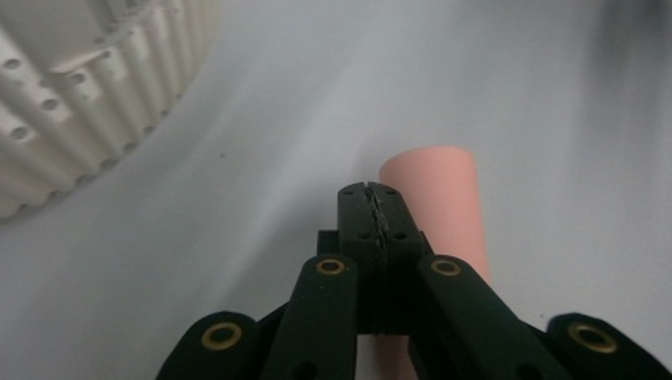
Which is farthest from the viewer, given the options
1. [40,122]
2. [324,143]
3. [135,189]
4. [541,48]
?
[541,48]

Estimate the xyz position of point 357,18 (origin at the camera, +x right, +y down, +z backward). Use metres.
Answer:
(0.010, -0.078, -0.155)

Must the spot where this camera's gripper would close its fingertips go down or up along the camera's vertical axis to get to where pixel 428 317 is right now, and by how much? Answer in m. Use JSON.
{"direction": "down", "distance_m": 0.017}

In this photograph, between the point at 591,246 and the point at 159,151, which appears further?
the point at 591,246

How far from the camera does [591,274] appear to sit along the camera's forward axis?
0.134 meters

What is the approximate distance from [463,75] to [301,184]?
0.307 ft

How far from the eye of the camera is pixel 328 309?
0.060 meters

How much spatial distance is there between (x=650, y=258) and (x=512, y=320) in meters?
0.135

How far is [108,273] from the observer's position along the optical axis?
0.098 metres

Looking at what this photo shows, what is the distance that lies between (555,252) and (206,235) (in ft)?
0.426

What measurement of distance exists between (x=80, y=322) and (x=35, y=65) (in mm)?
67

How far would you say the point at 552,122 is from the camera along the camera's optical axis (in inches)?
6.24

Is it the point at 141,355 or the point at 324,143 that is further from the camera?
the point at 324,143

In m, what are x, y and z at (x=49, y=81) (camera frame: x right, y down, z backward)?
(-0.058, -0.022, -0.069)

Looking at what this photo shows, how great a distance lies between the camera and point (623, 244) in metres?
0.143

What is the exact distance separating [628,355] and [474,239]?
0.041 m

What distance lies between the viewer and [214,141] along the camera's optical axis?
0.392 ft

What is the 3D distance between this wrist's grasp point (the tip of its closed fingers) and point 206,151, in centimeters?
5.8

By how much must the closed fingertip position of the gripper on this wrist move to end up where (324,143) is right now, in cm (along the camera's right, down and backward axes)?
(-1.4, -2.5, -1.5)

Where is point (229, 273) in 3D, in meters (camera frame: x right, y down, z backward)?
(-0.033, 0.026, -0.106)

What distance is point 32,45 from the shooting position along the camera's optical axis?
62mm

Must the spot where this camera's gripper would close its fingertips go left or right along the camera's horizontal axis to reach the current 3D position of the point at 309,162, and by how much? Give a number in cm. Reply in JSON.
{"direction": "left", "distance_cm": 1.9}

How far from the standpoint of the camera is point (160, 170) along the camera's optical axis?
0.112m

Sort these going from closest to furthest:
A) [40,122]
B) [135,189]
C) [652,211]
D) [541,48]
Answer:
1. [40,122]
2. [135,189]
3. [652,211]
4. [541,48]

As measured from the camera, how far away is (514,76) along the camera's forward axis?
163mm

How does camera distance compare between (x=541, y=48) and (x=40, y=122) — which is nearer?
(x=40, y=122)

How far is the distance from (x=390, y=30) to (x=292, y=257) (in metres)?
0.112
